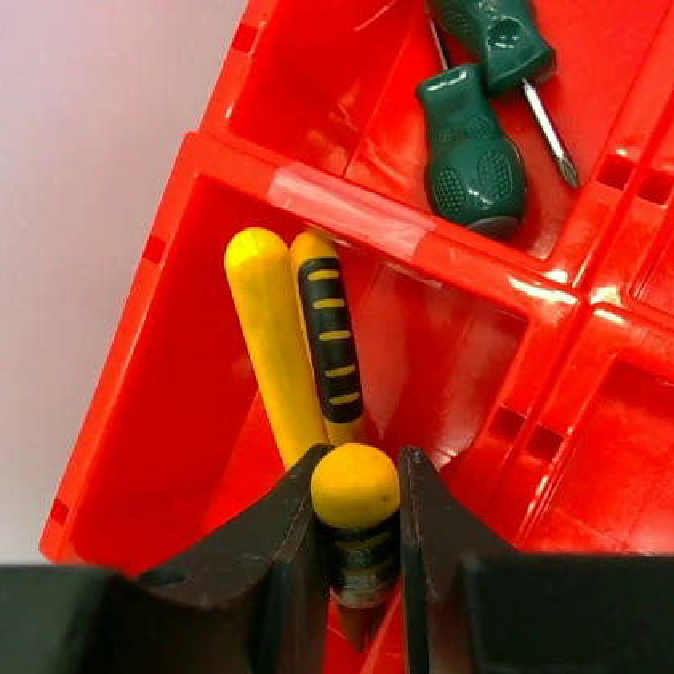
If this image were spun half a turn, would the gripper appear left of the green-handled screwdriver at (498, 31)? Answer: No
Suppose the red tray at (554, 364) gets flicked horizontally so it crosses the whole picture before leaving. Does it go right or left? Answer: Left
